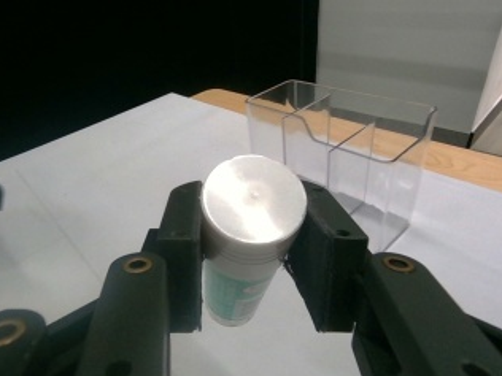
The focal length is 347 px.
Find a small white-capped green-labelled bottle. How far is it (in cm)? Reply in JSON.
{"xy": [245, 238], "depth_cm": 8.4}
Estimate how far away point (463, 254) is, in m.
0.249
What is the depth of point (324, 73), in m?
1.789
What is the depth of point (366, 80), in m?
1.642
